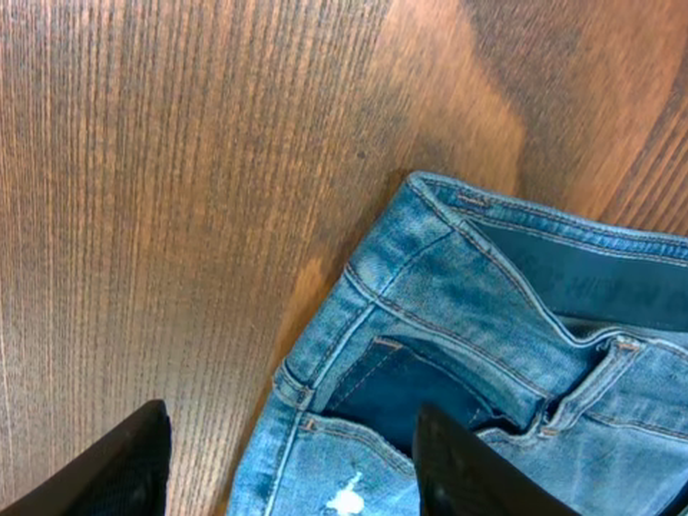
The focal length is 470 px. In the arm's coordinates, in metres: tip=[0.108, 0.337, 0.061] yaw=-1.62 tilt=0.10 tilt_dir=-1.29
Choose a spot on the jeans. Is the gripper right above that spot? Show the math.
Jeans: at (526, 316)
Going straight down, the gripper lands at: (275, 268)
Offset right in the image: about 0.088 m
Offset up in the image: about -0.016 m
Image right, in the arm's axes = (cos(yaw), sin(yaw)) = (cos(-1.62), sin(-1.62)) = (-0.049, -0.999)
Image up, in the arm's axes = (-sin(yaw), cos(yaw)) = (0.999, -0.049)
Move = offset right * image right + offset up * image up = 0.088 * (-0.049, -0.999) + (-0.016) * (0.999, -0.049) = (-0.020, -0.087) m
Goal = tip + move = (0.108, 0.337) + (-0.020, -0.087) = (0.088, 0.250) m
Length of the move = sqrt((-0.020)^2 + (-0.087)^2) = 0.089 m
Lined up (within 0.02 m)? 0.089 >= 0.02, so no
